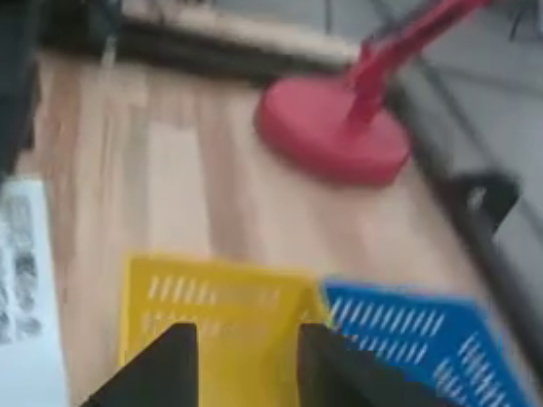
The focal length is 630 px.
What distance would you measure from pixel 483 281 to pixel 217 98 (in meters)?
0.29

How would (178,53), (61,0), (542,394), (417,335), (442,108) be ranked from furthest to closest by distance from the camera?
1. (442,108)
2. (178,53)
3. (61,0)
4. (542,394)
5. (417,335)

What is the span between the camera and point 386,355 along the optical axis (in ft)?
1.35

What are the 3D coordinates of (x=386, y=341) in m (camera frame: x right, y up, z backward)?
(0.070, -0.087, -0.404)

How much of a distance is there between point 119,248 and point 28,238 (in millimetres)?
220

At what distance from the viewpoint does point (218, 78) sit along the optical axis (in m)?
0.66

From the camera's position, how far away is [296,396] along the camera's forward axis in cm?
35.6

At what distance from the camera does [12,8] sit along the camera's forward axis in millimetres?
205

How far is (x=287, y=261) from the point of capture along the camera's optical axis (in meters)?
0.47

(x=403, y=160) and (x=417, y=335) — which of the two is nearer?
(x=417, y=335)

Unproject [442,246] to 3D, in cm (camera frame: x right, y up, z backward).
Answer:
(14.2, -3.7, -55.6)

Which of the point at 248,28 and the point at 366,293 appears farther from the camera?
the point at 248,28

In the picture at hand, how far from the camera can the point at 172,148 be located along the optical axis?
1.742ft

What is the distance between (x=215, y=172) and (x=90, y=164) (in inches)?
4.07

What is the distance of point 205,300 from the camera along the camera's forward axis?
0.36m

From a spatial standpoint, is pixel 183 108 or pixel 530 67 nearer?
pixel 183 108

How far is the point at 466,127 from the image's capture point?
3.16 m

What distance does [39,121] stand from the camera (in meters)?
0.50

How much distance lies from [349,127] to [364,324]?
25.4 centimetres

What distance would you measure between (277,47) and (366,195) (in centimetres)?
24.5

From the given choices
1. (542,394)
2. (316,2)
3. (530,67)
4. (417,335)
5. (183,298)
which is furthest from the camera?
(530,67)

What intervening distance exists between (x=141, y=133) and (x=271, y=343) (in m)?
0.24

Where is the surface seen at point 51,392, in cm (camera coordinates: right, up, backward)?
(-6.9, -5.9, -19.0)
